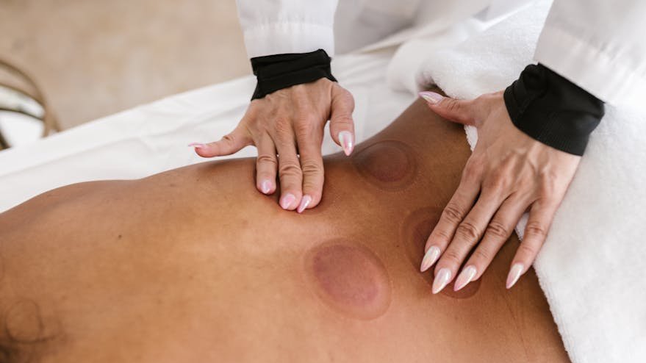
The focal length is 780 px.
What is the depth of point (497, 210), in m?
0.641
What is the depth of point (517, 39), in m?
0.723
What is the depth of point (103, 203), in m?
0.608
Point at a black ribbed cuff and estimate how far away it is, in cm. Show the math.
Location: (553, 109)
Opposite edges: (511, 84), (590, 132)
Apparent span = √((590 − 511)² + (132 − 84)²) = 92 px
Physical span ≈ 7.5 cm
Distance from the camera = focal length × physical span ÷ apparent span = 780 × 7.5 ÷ 92 = 63.6 cm
